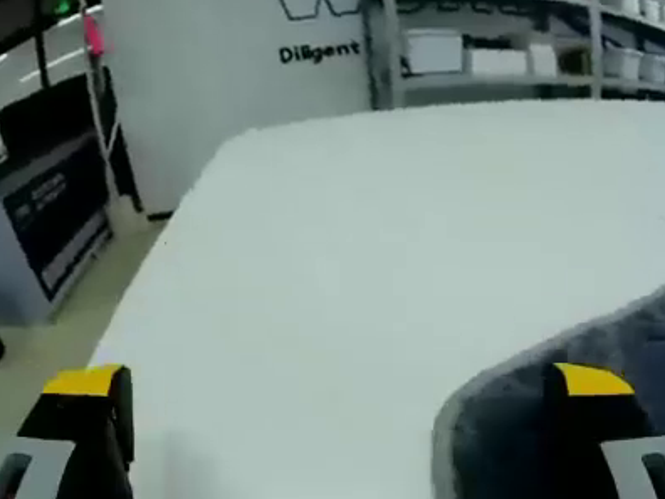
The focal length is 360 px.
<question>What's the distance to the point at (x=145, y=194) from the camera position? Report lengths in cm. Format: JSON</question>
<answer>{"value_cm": 223.4}</answer>
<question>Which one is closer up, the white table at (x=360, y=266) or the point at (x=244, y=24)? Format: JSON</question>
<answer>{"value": "white table at (x=360, y=266)"}</answer>
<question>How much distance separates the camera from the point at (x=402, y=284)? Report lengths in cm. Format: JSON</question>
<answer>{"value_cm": 21.1}</answer>
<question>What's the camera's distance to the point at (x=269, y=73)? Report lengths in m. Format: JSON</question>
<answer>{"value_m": 2.059}</answer>
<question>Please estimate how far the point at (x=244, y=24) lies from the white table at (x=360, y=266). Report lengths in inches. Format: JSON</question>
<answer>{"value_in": 88.2}</answer>
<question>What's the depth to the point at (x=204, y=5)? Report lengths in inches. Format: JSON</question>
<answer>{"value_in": 68.9}</answer>
